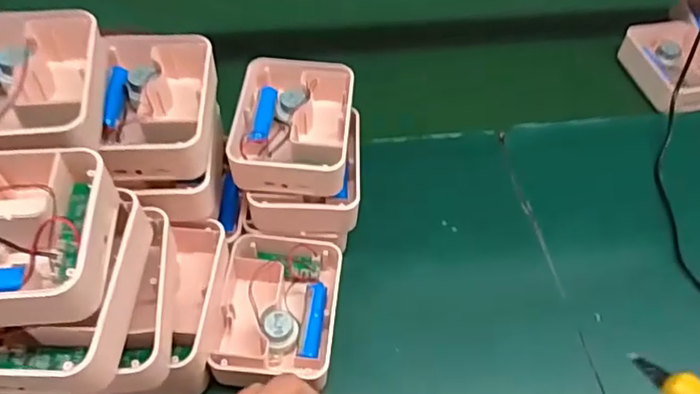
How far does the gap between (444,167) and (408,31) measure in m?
0.360

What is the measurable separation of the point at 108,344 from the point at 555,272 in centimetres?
41.2

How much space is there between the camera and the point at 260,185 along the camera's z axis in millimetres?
491

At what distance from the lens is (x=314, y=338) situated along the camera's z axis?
48.2 cm

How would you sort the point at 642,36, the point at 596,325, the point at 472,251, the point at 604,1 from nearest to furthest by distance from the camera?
the point at 596,325 → the point at 472,251 → the point at 642,36 → the point at 604,1

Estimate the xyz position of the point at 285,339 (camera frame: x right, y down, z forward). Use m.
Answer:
(-0.055, 0.121, 0.487)

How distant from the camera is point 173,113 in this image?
19.52 inches

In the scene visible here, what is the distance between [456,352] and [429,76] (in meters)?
0.463

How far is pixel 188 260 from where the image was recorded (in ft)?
1.608

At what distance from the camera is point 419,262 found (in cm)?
63.3

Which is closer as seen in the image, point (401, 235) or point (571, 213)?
point (571, 213)

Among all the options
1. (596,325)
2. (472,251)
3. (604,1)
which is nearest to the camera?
(596,325)

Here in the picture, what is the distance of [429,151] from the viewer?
65.6 centimetres

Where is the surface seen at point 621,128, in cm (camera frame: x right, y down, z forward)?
(29.6, -7.5, 61.5)

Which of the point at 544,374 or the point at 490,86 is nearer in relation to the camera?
the point at 544,374

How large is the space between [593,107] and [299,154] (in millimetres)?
501

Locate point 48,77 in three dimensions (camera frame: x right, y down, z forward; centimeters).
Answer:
(-22.5, -9.0, 43.6)

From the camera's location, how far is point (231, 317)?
1.648ft

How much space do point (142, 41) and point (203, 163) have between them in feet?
0.437

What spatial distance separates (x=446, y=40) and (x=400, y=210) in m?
0.381

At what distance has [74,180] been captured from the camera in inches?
14.56

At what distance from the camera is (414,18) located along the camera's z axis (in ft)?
3.103

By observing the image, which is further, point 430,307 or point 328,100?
point 430,307
